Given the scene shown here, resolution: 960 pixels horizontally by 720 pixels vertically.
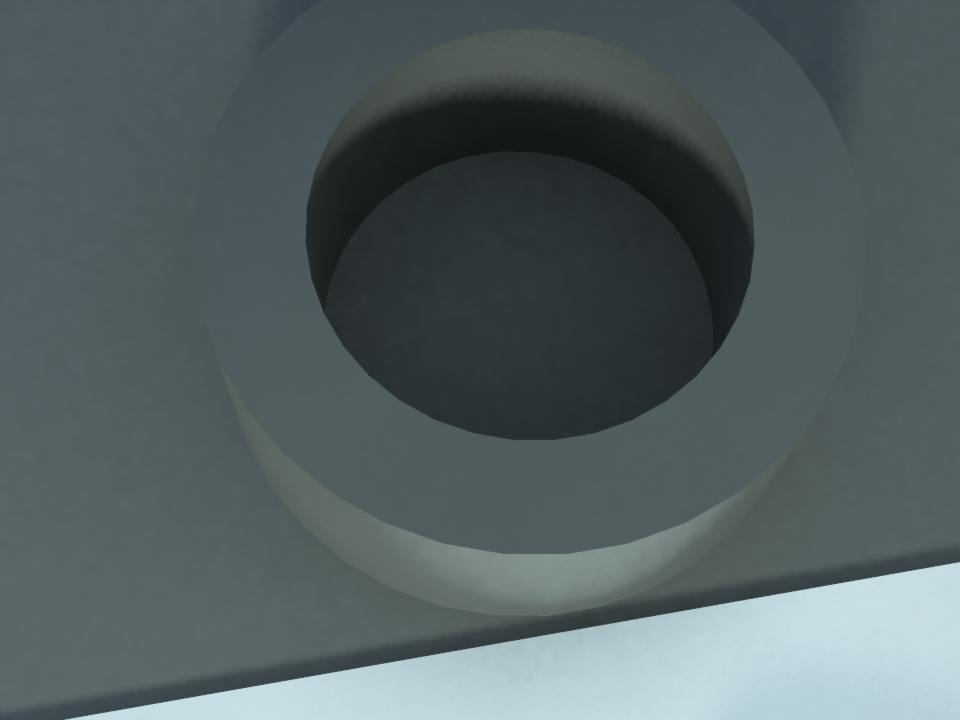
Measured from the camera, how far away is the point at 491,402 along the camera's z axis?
0.339 metres

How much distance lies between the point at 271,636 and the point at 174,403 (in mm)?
49

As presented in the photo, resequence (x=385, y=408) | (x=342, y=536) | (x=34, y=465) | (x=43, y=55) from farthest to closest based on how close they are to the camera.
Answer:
(x=43, y=55)
(x=34, y=465)
(x=342, y=536)
(x=385, y=408)

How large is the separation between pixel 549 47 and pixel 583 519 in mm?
89

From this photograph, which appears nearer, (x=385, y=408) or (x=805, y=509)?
(x=385, y=408)

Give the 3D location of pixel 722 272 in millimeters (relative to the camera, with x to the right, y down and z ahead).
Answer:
(45, -16, 332)

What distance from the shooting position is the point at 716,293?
1.115 feet

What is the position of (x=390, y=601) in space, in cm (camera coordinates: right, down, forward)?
(-1.6, 4.4, 32.6)

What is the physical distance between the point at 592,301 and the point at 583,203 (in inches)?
0.83

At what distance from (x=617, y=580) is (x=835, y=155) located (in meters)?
0.083

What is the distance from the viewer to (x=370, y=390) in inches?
11.38

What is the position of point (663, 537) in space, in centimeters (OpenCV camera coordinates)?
(3.0, 2.9, 28.7)

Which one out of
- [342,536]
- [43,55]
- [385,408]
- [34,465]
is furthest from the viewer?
[43,55]

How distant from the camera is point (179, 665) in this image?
0.321 m

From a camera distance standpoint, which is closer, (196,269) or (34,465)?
(196,269)

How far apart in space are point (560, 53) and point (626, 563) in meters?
0.093

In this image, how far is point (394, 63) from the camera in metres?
0.310

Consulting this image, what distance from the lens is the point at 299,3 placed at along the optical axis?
14.49 inches

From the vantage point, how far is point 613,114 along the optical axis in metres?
0.334

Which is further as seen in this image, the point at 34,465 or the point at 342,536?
the point at 34,465

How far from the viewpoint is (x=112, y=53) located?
0.363 meters

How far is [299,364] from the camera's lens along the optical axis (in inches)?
11.43

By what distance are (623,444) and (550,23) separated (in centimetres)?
7.8
